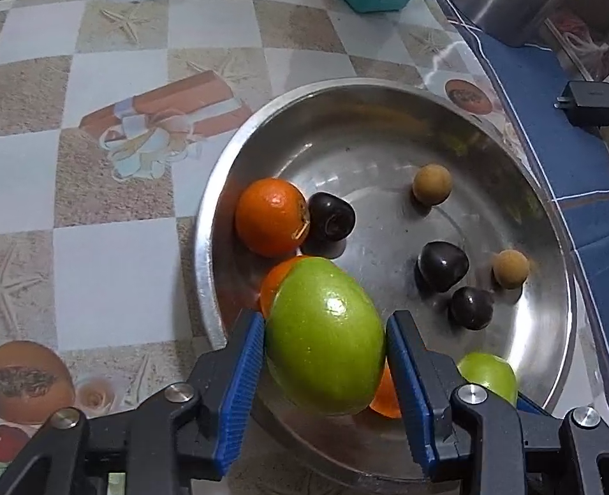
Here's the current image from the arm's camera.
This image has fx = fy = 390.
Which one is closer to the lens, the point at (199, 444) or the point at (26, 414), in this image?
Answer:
point at (199, 444)
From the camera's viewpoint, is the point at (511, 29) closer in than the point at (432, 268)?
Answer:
No.
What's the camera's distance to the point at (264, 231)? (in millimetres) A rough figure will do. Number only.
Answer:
176
